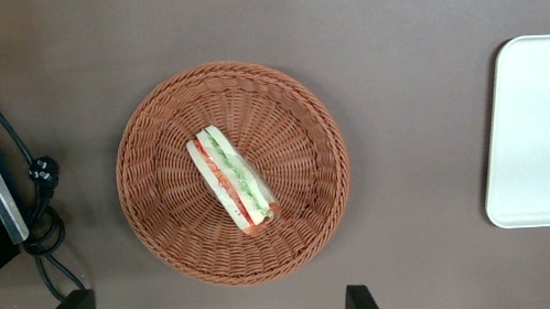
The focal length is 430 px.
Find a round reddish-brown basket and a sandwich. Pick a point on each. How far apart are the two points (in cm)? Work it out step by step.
Round reddish-brown basket: at (164, 211), depth ≈ 58.4 cm
Sandwich: at (230, 179), depth ≈ 50.2 cm
Gap in the image plane ≈ 11.1 cm
Depth gap = 58.4 - 50.2 = 8.2 cm
Straight-line distance = √(gap in the image plane² + depth gap²) = √(11.1² + 8.2²) = 13.8 cm
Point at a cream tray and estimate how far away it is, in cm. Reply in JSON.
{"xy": [549, 132], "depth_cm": 58.2}
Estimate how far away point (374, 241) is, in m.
0.62
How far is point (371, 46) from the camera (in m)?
0.55
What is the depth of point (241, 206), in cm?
48.8
